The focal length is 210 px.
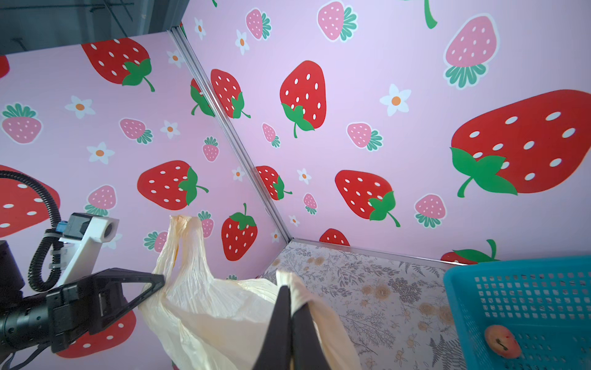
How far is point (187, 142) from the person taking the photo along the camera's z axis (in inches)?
31.46

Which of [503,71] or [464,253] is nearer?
[503,71]

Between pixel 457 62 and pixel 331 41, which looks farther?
pixel 331 41

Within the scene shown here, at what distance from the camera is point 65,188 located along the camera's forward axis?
1.897 ft

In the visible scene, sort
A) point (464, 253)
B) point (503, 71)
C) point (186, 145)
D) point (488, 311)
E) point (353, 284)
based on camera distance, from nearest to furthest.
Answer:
point (503, 71) → point (488, 311) → point (464, 253) → point (353, 284) → point (186, 145)

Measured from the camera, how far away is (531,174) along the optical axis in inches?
14.52

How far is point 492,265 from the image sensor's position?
0.373 meters

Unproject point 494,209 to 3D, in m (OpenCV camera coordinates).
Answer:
(0.421, 0.057, 0.430)

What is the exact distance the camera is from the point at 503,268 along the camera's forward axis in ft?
1.191

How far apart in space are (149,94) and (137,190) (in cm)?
31.9

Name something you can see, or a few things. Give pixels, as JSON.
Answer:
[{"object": "blue mesh basket", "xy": [512, 304]}]

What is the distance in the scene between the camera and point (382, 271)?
0.603 metres

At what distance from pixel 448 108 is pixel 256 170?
0.727 meters

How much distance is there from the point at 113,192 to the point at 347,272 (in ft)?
2.543

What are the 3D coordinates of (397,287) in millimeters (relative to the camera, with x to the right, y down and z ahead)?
(276, 263, 539)

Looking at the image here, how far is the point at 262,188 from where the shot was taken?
0.972 m

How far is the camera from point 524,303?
0.360m

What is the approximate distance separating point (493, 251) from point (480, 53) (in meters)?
0.398
